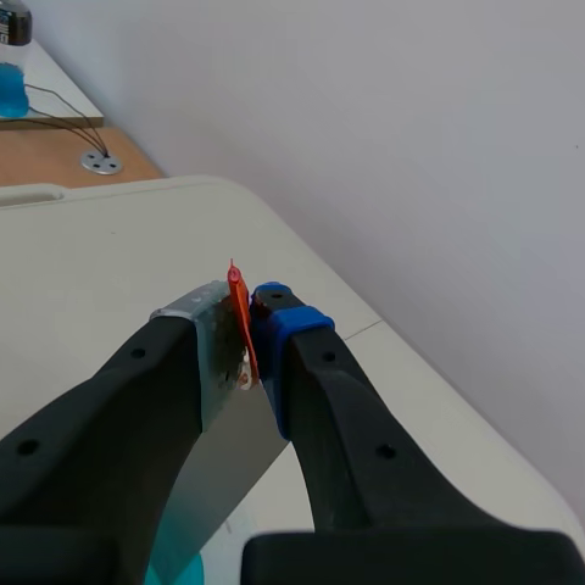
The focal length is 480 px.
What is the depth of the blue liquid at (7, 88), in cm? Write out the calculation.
Real size: about 9.0 cm
Edges: (7, 63), (7, 116)
Size in the image = 116 - 63 = 53 px
Distance = focal length * real size / size in the image = 480 * 9.0 / 53 = 81.5 cm
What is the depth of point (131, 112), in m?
0.95
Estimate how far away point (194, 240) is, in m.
0.48
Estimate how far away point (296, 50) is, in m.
0.64
